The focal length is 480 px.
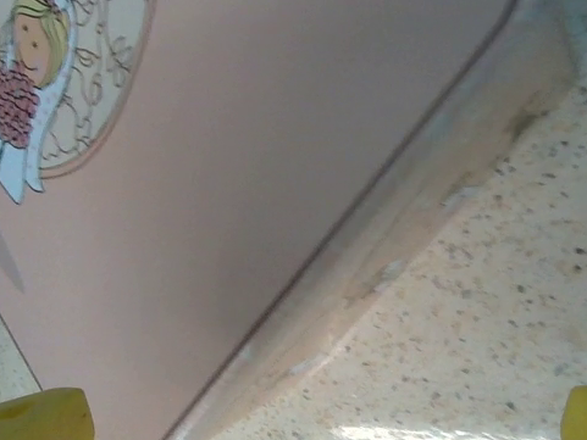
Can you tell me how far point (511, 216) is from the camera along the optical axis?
150 mm

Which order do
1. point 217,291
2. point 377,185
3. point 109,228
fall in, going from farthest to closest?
point 109,228 > point 217,291 > point 377,185

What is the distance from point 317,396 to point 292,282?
12.1cm

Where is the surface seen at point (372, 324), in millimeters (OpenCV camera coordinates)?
(31, 40, 182)

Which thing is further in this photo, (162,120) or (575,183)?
(575,183)

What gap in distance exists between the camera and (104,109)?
0.412 feet

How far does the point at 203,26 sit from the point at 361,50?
39mm

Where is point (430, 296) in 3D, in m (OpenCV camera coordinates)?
(0.049, 0.028, 0.168)

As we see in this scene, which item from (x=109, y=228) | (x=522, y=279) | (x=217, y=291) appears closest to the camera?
(x=217, y=291)

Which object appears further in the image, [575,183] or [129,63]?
[575,183]

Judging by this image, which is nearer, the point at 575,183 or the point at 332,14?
the point at 332,14

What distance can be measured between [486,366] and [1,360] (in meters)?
0.350

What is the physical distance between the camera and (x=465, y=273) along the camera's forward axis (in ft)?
0.525

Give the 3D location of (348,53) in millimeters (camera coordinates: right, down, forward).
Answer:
(10, -30, 85)

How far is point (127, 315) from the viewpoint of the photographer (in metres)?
0.128

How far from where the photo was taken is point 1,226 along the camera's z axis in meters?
0.163

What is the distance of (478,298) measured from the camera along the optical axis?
158 millimetres

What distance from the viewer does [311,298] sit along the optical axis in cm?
9.8

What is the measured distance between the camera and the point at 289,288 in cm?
9.7

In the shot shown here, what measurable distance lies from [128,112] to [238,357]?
65mm

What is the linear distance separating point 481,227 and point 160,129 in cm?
10.5

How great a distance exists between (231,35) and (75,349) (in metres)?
0.103

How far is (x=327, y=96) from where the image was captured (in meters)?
0.088
